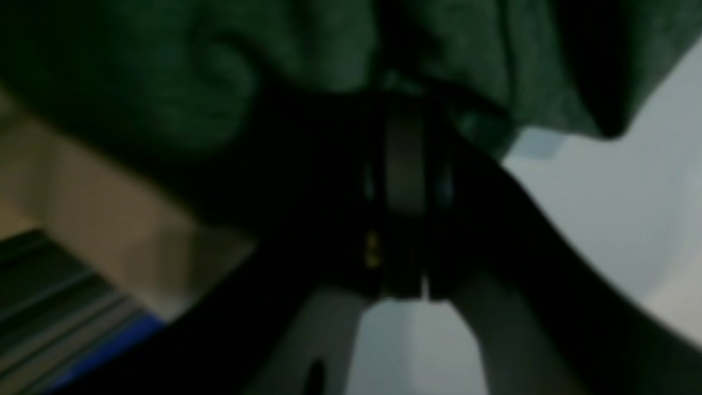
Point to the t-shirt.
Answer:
[167, 12]

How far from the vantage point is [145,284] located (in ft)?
0.530

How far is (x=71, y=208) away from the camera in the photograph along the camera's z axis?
6.34 inches

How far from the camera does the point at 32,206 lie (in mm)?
165

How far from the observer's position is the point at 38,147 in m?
0.158

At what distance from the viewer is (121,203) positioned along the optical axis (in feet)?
0.508

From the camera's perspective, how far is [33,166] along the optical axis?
0.160 m

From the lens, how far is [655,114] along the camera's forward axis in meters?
0.102
